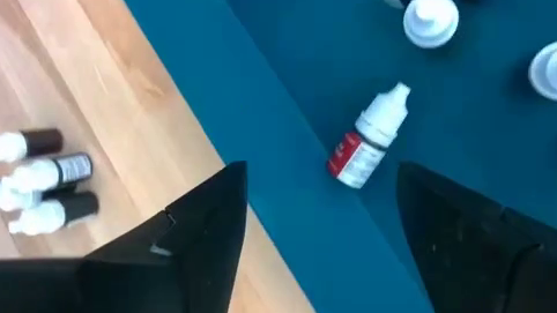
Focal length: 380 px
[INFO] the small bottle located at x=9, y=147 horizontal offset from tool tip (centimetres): left 18
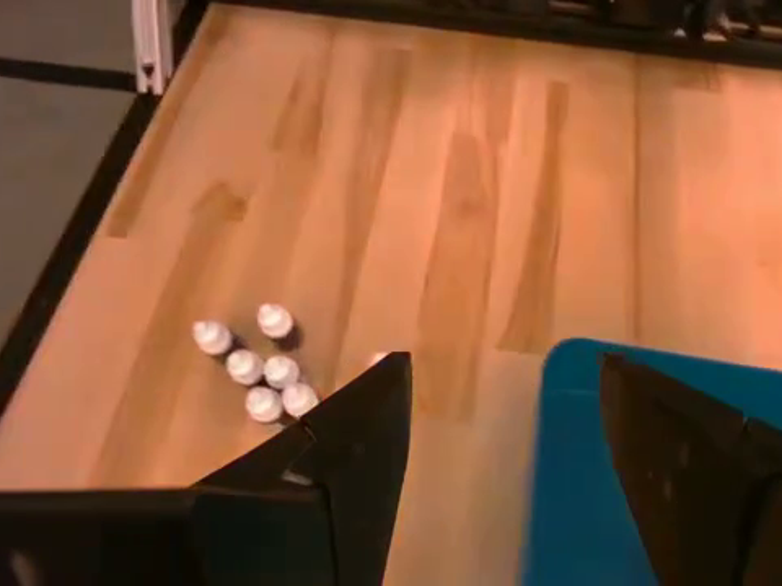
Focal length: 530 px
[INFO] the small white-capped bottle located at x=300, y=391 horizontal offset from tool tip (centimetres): left 10
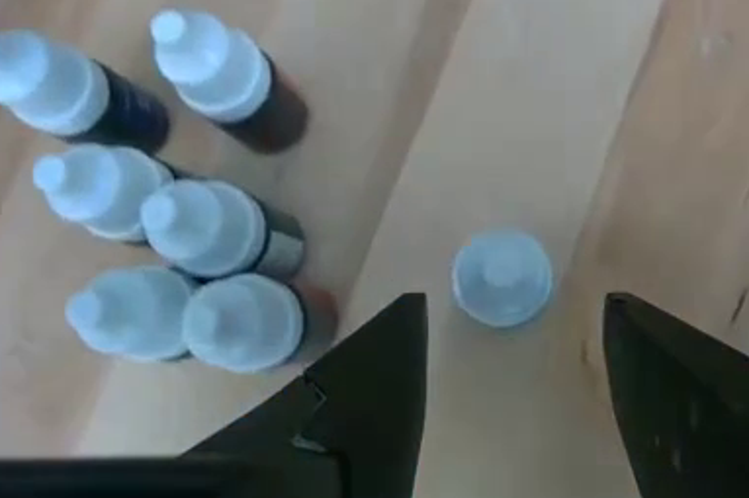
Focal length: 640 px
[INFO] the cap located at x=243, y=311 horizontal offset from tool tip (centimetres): left 5
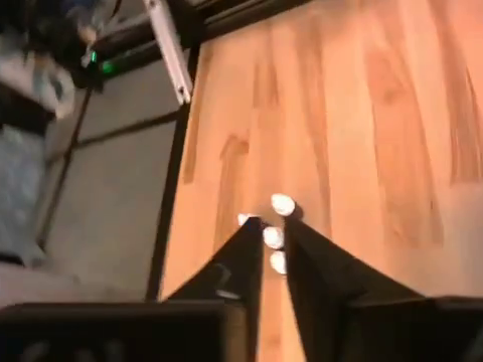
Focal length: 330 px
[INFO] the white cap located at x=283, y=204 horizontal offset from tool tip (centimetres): right 2
